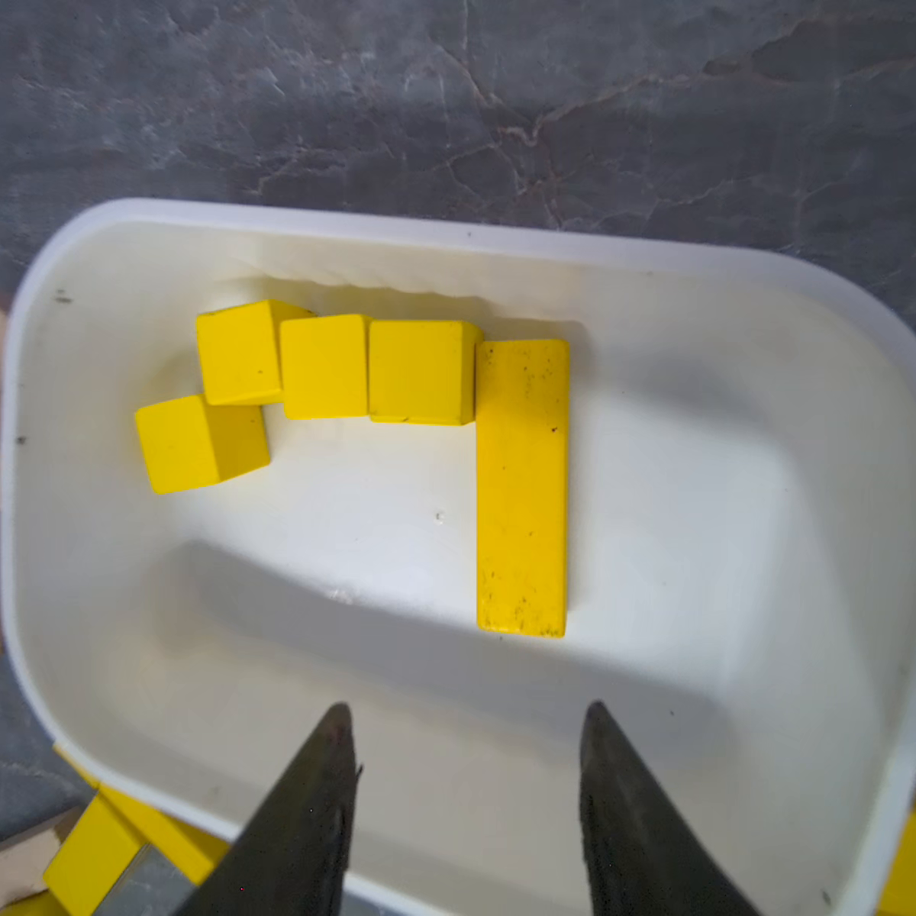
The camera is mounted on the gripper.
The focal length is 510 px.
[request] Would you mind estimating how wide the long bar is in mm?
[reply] 29 millimeters wide.
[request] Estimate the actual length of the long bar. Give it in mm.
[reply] I'd guess 90 millimeters.
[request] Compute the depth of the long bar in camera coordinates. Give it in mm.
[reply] Looks like 167 millimeters.
